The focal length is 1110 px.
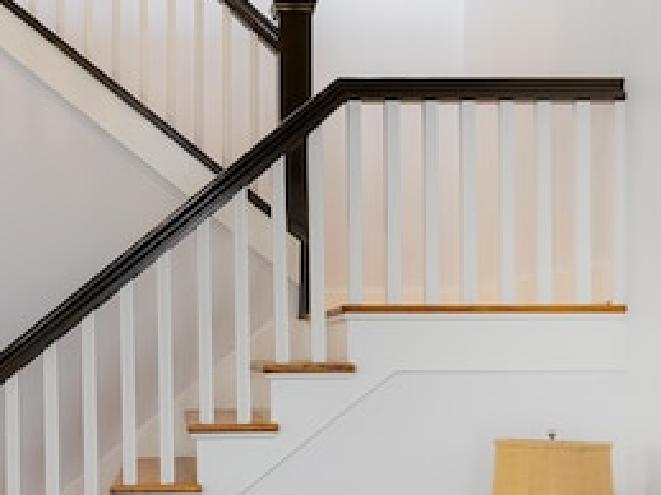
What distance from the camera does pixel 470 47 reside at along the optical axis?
5.82 meters

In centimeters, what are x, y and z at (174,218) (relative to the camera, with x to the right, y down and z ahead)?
(-50, -9, 354)

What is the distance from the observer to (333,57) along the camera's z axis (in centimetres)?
593

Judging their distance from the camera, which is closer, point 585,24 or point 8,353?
point 8,353

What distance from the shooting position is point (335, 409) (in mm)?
3564

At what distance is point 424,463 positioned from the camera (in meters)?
3.56

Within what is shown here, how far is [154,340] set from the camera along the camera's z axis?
15.8ft

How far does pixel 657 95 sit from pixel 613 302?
651mm

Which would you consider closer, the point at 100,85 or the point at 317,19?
the point at 100,85

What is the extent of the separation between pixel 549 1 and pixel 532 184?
72 centimetres

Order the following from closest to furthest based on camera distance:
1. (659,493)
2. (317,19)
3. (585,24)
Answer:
(659,493), (585,24), (317,19)

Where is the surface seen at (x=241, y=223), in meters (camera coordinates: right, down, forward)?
(-0.29, -0.07, 3.53)

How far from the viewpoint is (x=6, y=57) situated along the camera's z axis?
15.6 feet

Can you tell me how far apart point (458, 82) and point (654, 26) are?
60 cm

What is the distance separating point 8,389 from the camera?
343cm

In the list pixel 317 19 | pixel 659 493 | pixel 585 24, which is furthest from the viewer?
pixel 317 19

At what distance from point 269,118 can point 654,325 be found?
2.58 meters

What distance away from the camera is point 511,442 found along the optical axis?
3117 millimetres

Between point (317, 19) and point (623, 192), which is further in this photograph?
point (317, 19)

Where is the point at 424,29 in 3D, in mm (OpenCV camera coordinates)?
(477, -1122, 5965)

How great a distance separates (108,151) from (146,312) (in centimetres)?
72

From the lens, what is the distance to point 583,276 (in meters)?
3.62

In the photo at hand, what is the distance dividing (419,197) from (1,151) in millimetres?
2160
